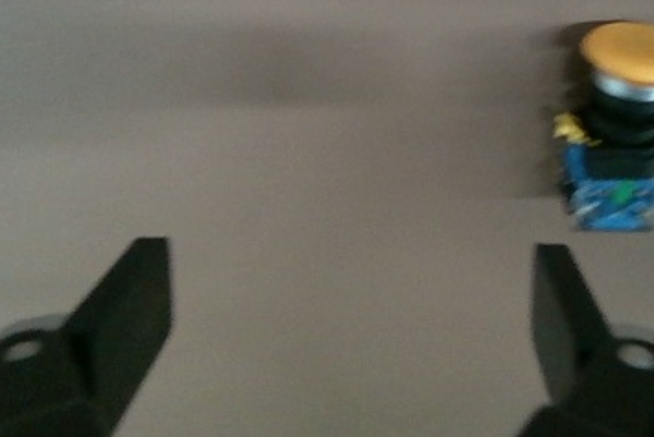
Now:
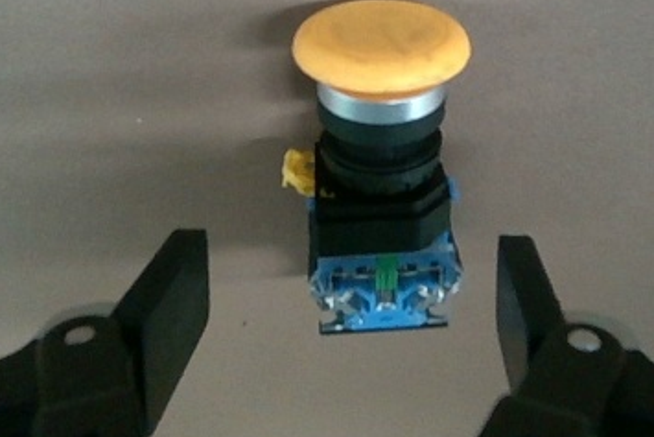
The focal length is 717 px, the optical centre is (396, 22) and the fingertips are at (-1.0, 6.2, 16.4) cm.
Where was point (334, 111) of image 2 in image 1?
[604, 91]
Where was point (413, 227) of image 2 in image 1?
[641, 166]
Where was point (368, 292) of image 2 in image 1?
[608, 204]
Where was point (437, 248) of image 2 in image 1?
out of view
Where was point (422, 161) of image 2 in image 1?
out of view
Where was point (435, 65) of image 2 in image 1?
out of view
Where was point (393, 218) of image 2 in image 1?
[631, 159]
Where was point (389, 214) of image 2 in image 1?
[629, 156]
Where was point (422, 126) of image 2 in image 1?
out of view
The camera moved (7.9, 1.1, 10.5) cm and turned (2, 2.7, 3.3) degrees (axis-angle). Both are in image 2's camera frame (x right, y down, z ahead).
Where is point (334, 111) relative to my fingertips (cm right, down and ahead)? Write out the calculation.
In image 1: (604, 91)
Lens distortion: small
Corrected for the turn = (604, 91) rotated by (-2, -2.7, -3.3) degrees = (573, 104)
Disparity in x = 573 - 334 = 239 px
Pixels from centre = 573 - 396 = 177 px
Depth = (focal length * move right - pixels from centre * move ahead) / disparity = (717 * 7.9 - 177 * 10.5) / 239 = (5664.3 - 1858.5) / 239 = 3805.8 / 239 = 15.9 cm
Right of the camera = (x - centre x) * depth / focal length = (334 - 396) * 15.9 / 717 = -1.4 cm
Down from the camera = (y - centre y) * depth / focal length = (111 - 22) * 15.9 / 717 = 2.0 cm
From the fingertips = (right, down, depth) - fingertips = (-1.4, 2.0, 15.9) - (-1.0, 6.2, 16.4) = (-0.4, -4.2, -0.5) cm
If I closed now, would that point be between the fingertips? no
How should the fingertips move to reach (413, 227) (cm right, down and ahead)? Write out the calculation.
In image 1: (641, 166)
Lens distortion: small
Corrected for the turn = (641, 166) rotated by (-2, -2.7, -3.3) degrees = (614, 177)
Disparity in x = 614 - 413 = 201 px
Pixels from centre = 614 - 396 = 218 px
Depth = (focal length * move right - pixels from centre * move ahead) / disparity = (717 * 7.9 - 218 * 10.5) / 201 = (5664.3 - 2289) / 201 = 3375.3 / 201 = 16.8 cm
Right of the camera = (x - centre x) * depth / focal length = (413 - 396) * 16.8 / 717 = 0.4 cm
Down from the camera = (y - centre y) * depth / focal length = (227 - 22) * 16.8 / 717 = 4.8 cm
From the fingertips = (right, down, depth) - fingertips = (0.4, 4.8, 16.8) - (-1.0, 6.2, 16.4) = (1.4, -1.4, 0.4) cm
If I closed now, would that point be between the fingertips? maybe
